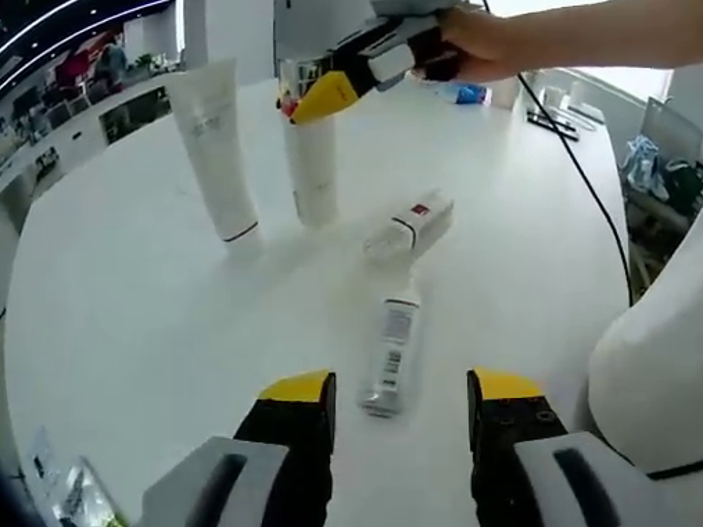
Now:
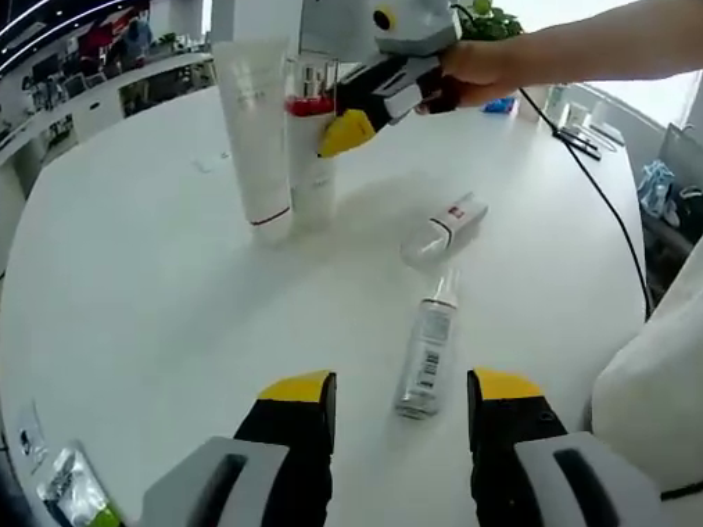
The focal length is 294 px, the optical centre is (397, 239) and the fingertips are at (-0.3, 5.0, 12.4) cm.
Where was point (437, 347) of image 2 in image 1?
[399, 346]
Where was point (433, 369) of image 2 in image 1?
[395, 368]
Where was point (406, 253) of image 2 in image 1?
[370, 255]
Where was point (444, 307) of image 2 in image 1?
[406, 306]
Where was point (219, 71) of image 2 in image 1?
[174, 103]
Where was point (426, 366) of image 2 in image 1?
[388, 365]
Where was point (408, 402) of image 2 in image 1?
[372, 401]
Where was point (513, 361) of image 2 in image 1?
[494, 355]
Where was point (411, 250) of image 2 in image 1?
[375, 251]
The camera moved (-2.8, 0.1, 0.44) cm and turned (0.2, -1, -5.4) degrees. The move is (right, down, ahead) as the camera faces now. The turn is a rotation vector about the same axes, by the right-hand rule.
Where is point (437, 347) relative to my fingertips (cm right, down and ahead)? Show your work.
In image 1: (399, 346)
Lens distortion: small
Corrected for the turn = (399, 346) rotated by (-0.2, 1, 5.4) degrees = (394, 347)
Shift in x = 394 - 437 = -43 px
Pixels from centre = 394 - 397 = -3 px
Depth = (focal length * move right - pixels from centre * move ahead) / shift = (294 * (-2.8) - (-3) * 0.44) / (-43) = (-823.2 - (-1.32)) / (-43) = -821.88 / (-43) = 19.1 cm
Right of the camera: about 2.8 cm
Down from the camera: about 7.4 cm
Offset = (right, down, depth) - fingertips = (2.8, 7.4, 19.1) - (-0.3, 5.0, 12.4) = (3.1, 2.4, 6.7) cm
Between the fingers? no
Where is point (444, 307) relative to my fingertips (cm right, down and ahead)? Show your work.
In image 1: (406, 306)
Lens distortion: small
Corrected for the turn = (406, 306) rotated by (-0.2, 1, 5.4) degrees = (405, 308)
Shift in x = 405 - 444 = -39 px
Pixels from centre = 405 - 397 = 8 px
Depth = (focal length * move right - pixels from centre * move ahead) / shift = (294 * (-2.8) - 8 * 0.44) / (-39) = (-823.2 - 3.52) / (-39) = -826.72 / (-39) = 21.2 cm
Right of the camera = (x - centre x) * depth / focal length = (444 - 397) * 21.2 / 294 = 3.4 cm
Down from the camera = (y - centre y) * depth / focal length = (307 - 239) * 21.2 / 294 = 4.9 cm
Offset = (right, down, depth) - fingertips = (3.4, 4.9, 21.2) - (-0.3, 5.0, 12.4) = (3.7, -0.1, 8.8) cm
Between the fingers? no
